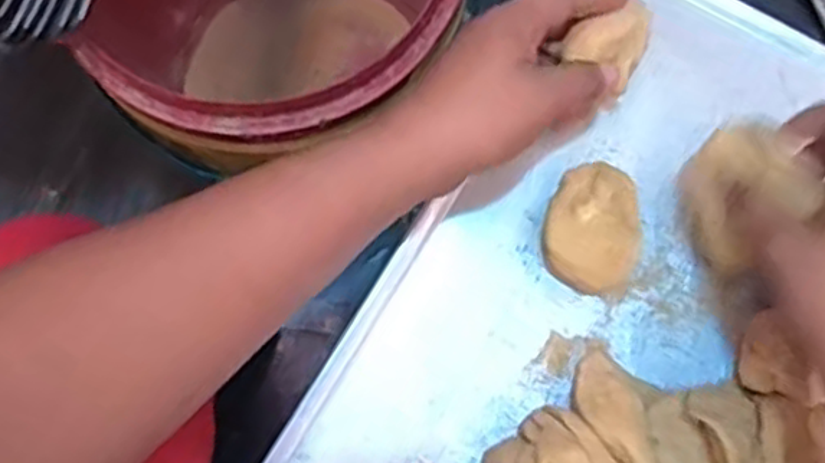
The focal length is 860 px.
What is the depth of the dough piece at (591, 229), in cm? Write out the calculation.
Opposite edges: (594, 162), (594, 296)
Real size ≈ 7.0 cm
Apparent size = 296 − 162 = 134 px
Depth = focal length × real size / apparent size = 860 × 7.0 / 134 = 44.9 cm
